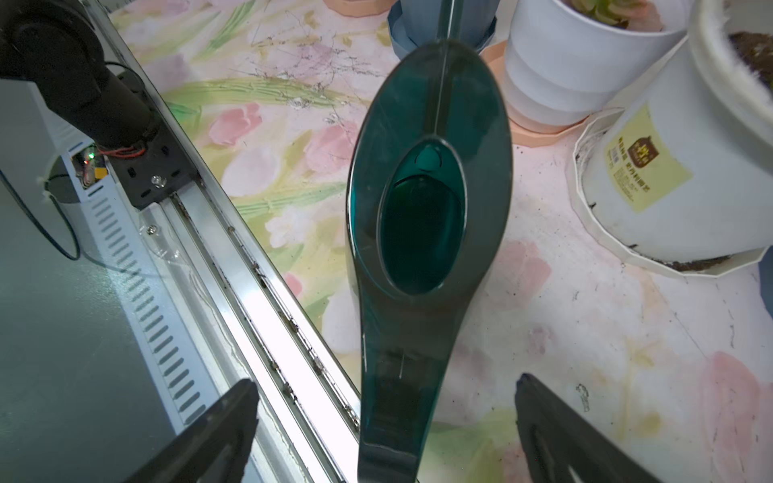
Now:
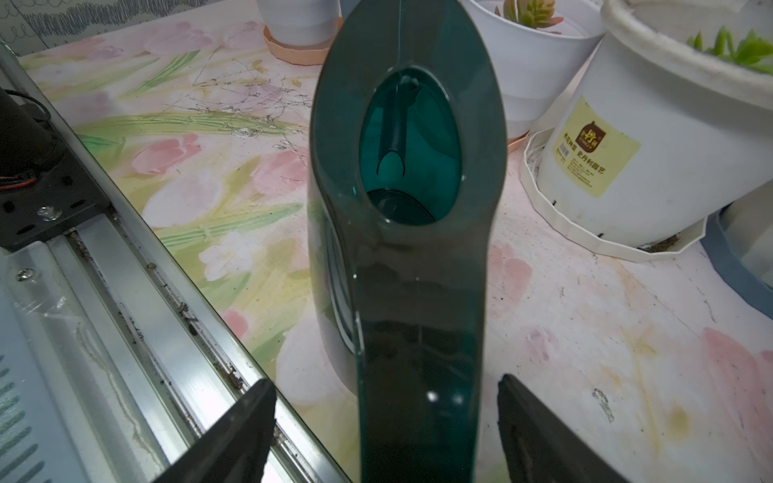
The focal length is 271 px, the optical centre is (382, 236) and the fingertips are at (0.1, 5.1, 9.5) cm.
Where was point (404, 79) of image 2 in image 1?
[428, 146]
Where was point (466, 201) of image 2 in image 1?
[455, 279]
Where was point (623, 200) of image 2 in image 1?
[662, 222]
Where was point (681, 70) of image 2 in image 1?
[748, 118]
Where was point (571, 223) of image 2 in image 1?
[603, 231]
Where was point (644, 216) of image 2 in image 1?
[682, 240]
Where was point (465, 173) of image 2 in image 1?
[460, 249]
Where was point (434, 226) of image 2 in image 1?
[425, 299]
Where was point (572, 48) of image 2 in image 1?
[646, 46]
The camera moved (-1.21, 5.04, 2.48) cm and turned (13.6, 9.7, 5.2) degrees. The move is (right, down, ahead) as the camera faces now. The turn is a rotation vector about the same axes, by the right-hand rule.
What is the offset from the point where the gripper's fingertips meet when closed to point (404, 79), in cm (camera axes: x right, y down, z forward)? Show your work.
In image 1: (428, 146)
Lens distortion: small
With the camera's turn undone = (428, 146) rotated by (-13.6, -9.7, -5.2) degrees = (375, 213)
Shift in y = 213 - 79 = 134 px
Pixels from centre = 213 - 236 = -23 px
Depth = (focal length * move down - pixels from centre * move ahead) / shift = (271 * 5.04 - (-23) * 2.48) / 134 = (1365.84 - (-57.04)) / 134 = 1422.88 / 134 = 10.6 cm
Right of the camera ≈ 0.9 cm
Down from the camera ≈ -5.7 cm
From the fingertips = (right, down, depth) - fingertips = (0.9, -5.7, 10.6) - (0.1, 5.1, 9.5) = (0.8, -10.8, 1.1) cm
Between the fingers? no
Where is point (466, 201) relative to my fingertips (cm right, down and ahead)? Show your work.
In image 1: (455, 279)
Lens distortion: small
With the camera's turn undone = (455, 279) rotated by (-13.6, -9.7, -5.2) degrees = (417, 341)
Shift in y = 341 - 201 = 140 px
Pixels from centre = 341 - 236 = 105 px
Depth = (focal length * move down - pixels from centre * move ahead) / shift = (271 * 5.04 - 105 * 2.48) / 140 = (1365.84 - 260.4) / 140 = 1105.44 / 140 = 7.9 cm
Right of the camera = (x - centre x) * depth / focal length = (466 - 382) * 7.9 / 271 = 2.4 cm
Down from the camera = (y - centre y) * depth / focal length = (201 - 236) * 7.9 / 271 = -1.0 cm
From the fingertips = (right, down, depth) - fingertips = (2.4, -1.0, 7.9) - (0.1, 5.1, 9.5) = (2.3, -6.1, -1.6) cm
Between the fingers? no
